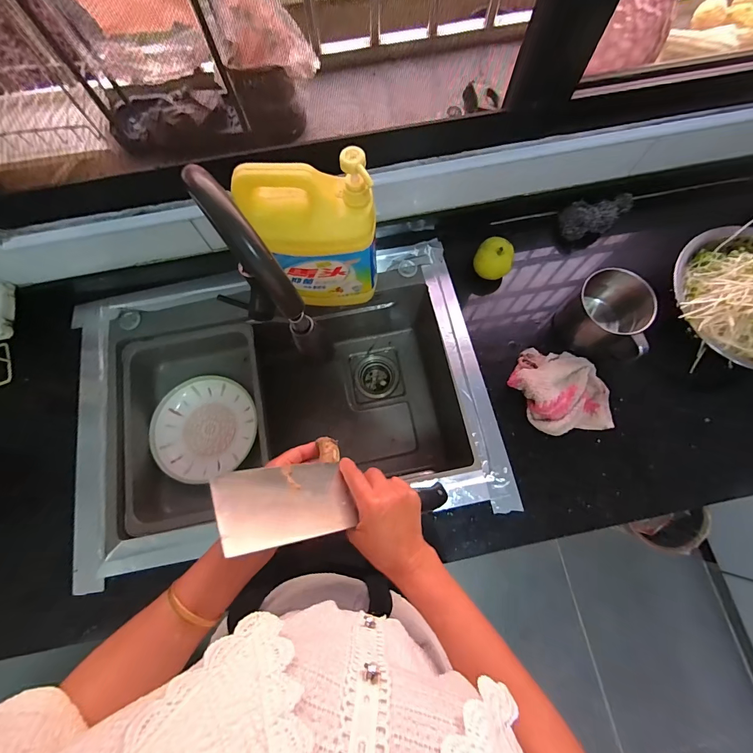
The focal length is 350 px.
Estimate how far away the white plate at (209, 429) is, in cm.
69.9
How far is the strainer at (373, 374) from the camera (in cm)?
88.0
